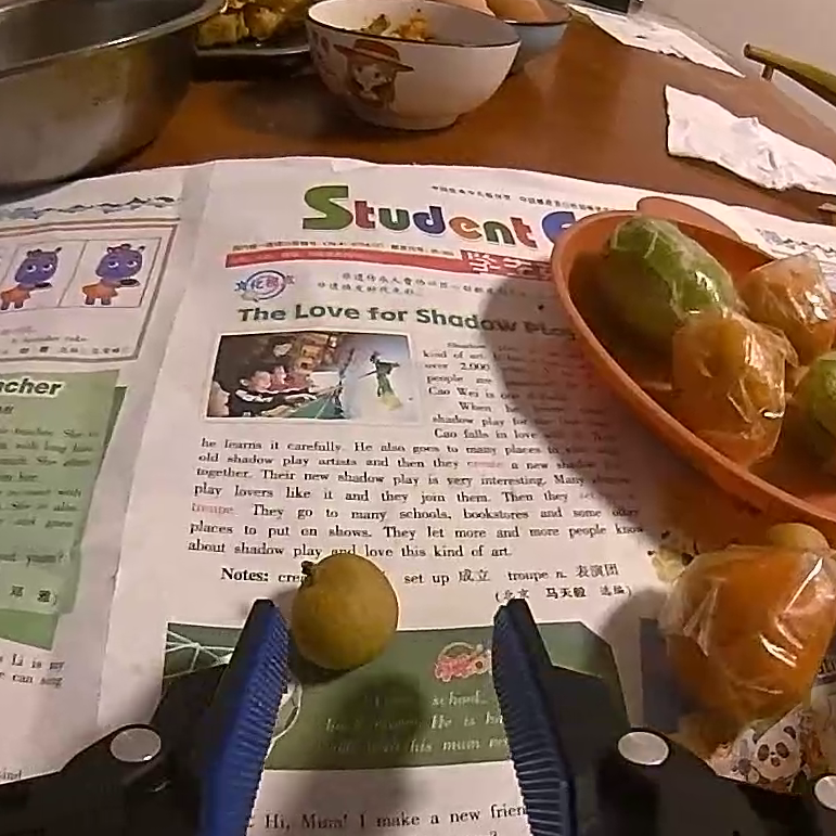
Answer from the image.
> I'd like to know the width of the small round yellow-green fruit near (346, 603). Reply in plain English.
2.1 centimetres, roughly.
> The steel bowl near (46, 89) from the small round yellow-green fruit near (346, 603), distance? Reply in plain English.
They're about 22.5 centimetres apart.
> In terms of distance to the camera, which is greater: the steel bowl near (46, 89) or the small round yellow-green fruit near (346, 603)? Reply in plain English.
The steel bowl sits farther back.
